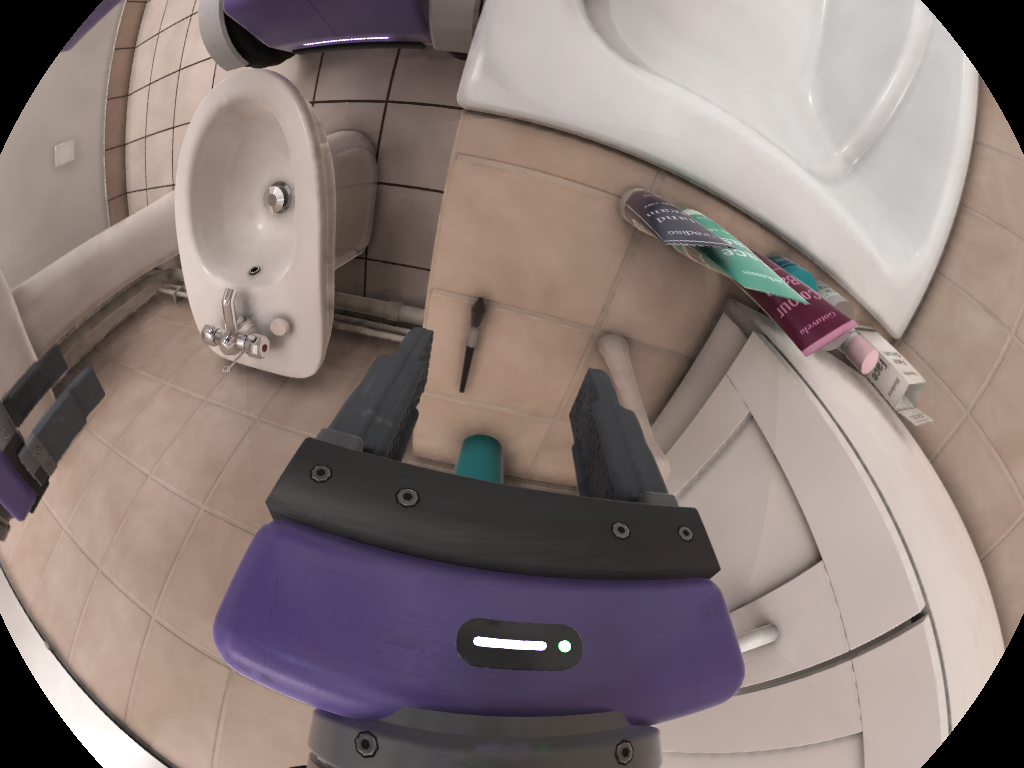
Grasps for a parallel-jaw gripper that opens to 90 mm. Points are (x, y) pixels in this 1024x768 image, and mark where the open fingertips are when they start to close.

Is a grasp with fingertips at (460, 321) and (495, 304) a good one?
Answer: Yes

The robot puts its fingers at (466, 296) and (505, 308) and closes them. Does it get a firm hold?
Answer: No

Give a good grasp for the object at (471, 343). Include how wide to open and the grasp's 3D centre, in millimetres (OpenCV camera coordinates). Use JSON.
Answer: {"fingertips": [[455, 343], [489, 344]], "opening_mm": 42, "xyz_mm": [-47, -48, 399]}

